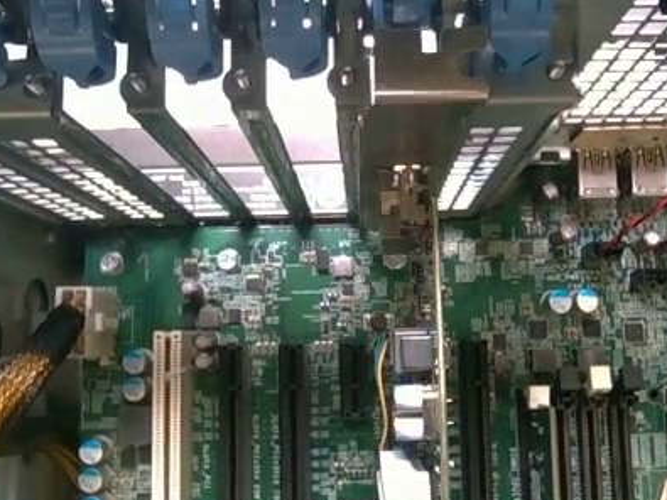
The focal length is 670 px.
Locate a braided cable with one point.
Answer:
[14,387]

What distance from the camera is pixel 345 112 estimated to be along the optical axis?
0.134m

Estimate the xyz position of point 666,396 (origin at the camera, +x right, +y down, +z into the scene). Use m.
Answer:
(0.114, 0.050, 0.221)

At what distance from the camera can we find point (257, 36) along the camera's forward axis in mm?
128

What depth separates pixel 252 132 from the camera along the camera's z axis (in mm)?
147

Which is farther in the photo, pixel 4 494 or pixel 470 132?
pixel 4 494

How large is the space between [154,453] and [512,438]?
0.390 feet

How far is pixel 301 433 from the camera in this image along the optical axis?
22.4 cm

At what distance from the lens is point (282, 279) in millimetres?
235

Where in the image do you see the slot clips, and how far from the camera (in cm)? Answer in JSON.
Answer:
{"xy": [183, 19], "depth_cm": 11.9}

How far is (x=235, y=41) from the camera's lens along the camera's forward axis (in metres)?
0.130

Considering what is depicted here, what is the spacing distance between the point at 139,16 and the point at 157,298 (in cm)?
12.7

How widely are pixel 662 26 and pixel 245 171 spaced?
0.109 meters

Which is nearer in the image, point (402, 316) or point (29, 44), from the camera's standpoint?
point (29, 44)

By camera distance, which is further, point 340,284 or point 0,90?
point 340,284

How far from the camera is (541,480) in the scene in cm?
21.7

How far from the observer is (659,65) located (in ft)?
0.527

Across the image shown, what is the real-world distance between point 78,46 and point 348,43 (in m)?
0.049

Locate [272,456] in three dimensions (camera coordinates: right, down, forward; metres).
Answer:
(-0.021, 0.071, 0.225)
